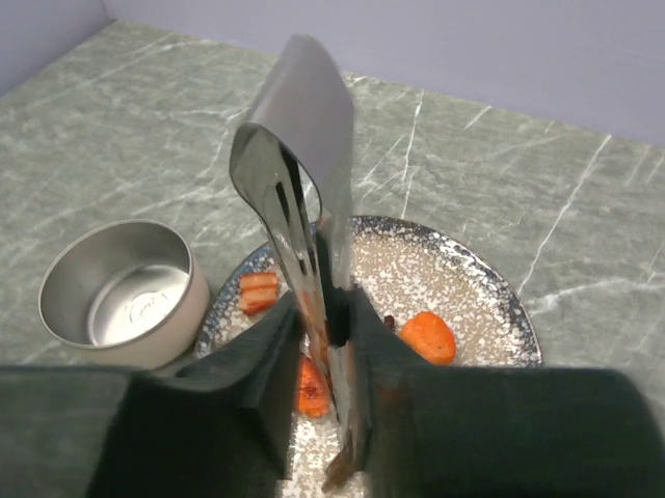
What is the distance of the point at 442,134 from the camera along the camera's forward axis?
1.657 ft

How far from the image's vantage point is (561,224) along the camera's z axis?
1.387ft

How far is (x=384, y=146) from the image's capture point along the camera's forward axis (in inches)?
19.40

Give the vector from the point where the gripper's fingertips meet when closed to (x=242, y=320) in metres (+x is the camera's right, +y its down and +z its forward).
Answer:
(-0.078, 0.045, 0.201)

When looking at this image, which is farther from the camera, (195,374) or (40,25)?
(40,25)

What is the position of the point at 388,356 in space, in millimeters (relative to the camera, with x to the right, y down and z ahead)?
(10, 23, 85)

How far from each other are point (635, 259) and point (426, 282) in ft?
0.701

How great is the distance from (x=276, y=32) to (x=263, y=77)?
0.077 m

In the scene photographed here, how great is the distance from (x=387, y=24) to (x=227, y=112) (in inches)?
9.34

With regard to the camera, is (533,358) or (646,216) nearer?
(533,358)

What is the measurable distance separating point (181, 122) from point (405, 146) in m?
0.288

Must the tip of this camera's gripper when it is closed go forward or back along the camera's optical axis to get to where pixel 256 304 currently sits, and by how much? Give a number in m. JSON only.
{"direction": "forward", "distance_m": 0.199}

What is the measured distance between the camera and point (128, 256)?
37.0 centimetres

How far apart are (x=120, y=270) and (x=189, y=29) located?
1.530ft

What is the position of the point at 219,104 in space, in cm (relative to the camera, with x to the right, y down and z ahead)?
(-16.1, -19.1, 54.4)

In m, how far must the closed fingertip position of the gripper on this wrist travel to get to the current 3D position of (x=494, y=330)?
0.242

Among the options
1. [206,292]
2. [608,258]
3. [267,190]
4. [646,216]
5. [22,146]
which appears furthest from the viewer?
[22,146]

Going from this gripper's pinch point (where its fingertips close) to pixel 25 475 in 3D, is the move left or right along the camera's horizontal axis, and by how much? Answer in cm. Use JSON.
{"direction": "left", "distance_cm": 1.7}

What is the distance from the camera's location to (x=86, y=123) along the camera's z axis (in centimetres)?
52.4

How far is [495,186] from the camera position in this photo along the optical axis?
1.491 feet

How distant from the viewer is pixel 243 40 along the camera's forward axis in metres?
0.628

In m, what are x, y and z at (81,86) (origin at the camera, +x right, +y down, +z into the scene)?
(-0.366, -0.227, 0.571)

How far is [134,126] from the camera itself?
0.520m

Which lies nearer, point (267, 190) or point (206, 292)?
point (267, 190)

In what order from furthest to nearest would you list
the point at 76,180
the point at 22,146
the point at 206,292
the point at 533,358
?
1. the point at 22,146
2. the point at 76,180
3. the point at 206,292
4. the point at 533,358

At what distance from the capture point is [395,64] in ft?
1.836

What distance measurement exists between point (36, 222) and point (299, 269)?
0.447 m
